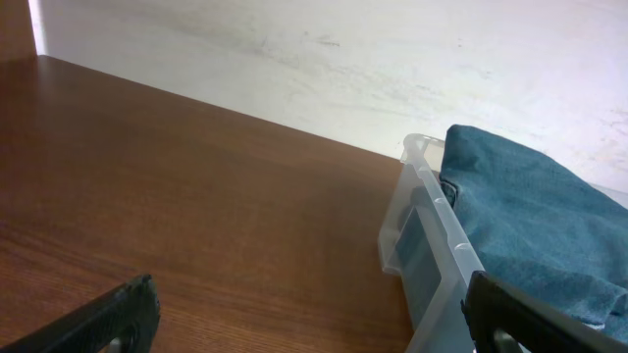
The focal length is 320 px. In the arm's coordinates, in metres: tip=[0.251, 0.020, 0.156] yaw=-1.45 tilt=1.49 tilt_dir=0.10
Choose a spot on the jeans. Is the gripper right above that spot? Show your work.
Jeans: at (530, 226)
Spot straight below the gripper: below the picture
Gap right in the picture ≈ 0.210 m
Gap up in the picture ≈ 0.151 m
Picture right, in the arm's axes = (cos(yaw), sin(yaw)) = (cos(-1.45), sin(-1.45)) = (0.121, -0.993)
Picture up, in the arm's axes = (-sin(yaw), cos(yaw)) = (0.993, 0.121)
Move = gap right × picture right + gap up × picture up = 0.210 × (0.121, -0.993) + 0.151 × (0.993, 0.121) = (0.175, -0.190) m
Target = tip + move = (0.251, 0.020) + (0.175, -0.190) = (0.426, -0.170) m
Length of the move = √(0.175² + (-0.190)²) = 0.258 m
Lined up (within 0.02 m)? 0.258 ≥ 0.02, so no
